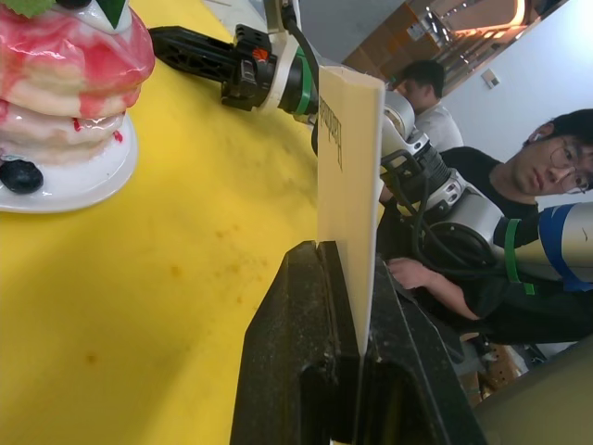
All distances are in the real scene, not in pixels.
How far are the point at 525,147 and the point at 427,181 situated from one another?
845 millimetres

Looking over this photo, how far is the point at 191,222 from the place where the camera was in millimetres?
189

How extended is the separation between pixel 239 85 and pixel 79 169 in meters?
0.14

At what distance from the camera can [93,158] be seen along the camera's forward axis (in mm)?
157

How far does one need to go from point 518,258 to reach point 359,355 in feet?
0.99

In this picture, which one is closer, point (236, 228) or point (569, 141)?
point (236, 228)

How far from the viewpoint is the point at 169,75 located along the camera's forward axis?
244 millimetres

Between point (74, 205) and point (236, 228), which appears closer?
point (74, 205)

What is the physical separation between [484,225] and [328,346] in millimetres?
302

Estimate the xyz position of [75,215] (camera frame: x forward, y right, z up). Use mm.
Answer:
(148, -89, 3)

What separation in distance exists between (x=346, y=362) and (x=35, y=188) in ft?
0.42

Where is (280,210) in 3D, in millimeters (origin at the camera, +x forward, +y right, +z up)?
(254, -8, 8)

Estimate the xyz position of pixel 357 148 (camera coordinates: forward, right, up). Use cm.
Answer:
(6.1, 1.1, 1.2)

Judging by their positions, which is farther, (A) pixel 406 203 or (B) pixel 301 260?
(A) pixel 406 203

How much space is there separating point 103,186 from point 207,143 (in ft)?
0.30

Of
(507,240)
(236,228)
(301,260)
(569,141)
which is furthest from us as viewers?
(569,141)

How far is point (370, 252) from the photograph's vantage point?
0.192 feet

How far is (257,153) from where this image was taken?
0.27 metres

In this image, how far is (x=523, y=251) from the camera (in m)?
0.30

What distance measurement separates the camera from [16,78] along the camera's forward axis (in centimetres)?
11.1

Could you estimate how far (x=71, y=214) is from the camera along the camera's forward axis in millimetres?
147

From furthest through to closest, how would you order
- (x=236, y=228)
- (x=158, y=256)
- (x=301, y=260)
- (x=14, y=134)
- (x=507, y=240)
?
(x=507, y=240)
(x=236, y=228)
(x=158, y=256)
(x=14, y=134)
(x=301, y=260)

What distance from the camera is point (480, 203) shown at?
1.050 feet
